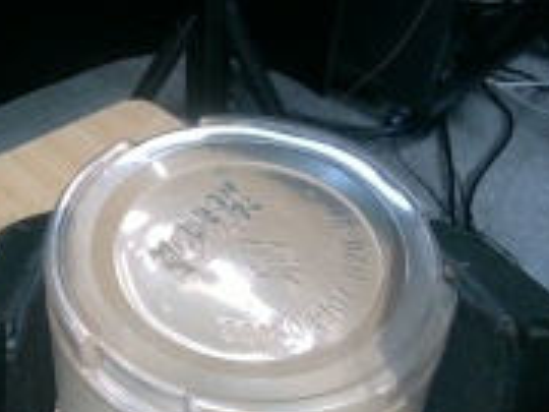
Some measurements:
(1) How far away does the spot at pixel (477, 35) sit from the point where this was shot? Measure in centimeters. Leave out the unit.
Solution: 179.9
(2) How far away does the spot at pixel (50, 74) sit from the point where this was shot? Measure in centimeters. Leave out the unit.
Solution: 153.1
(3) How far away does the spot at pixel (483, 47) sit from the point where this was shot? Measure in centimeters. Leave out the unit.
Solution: 184.1
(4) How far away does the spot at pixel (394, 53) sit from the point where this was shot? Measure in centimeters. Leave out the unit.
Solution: 163.7
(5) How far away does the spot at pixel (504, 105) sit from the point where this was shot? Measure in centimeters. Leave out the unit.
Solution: 192.5
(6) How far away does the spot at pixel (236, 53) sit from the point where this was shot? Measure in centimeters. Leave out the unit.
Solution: 158.0
